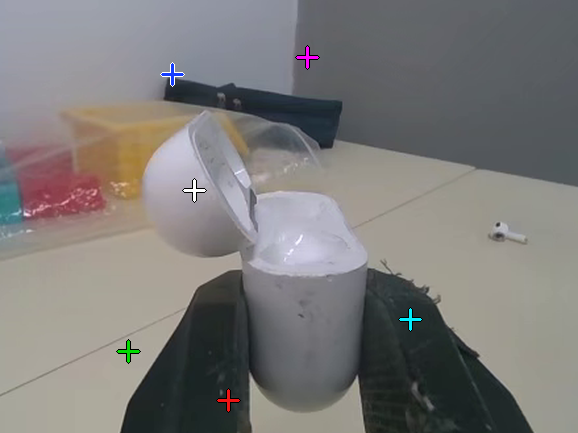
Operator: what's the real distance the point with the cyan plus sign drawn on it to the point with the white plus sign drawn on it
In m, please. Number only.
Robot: 0.037
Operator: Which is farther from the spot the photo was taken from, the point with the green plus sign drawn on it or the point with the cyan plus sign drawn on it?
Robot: point with the green plus sign drawn on it
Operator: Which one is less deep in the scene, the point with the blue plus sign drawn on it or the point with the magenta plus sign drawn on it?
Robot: point with the blue plus sign drawn on it
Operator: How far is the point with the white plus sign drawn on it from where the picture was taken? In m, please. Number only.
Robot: 0.077
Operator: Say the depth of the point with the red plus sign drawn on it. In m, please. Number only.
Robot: 0.061
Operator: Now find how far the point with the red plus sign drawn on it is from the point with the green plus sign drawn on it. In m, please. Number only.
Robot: 0.219
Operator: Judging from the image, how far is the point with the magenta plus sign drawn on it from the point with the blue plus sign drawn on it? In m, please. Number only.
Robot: 0.283
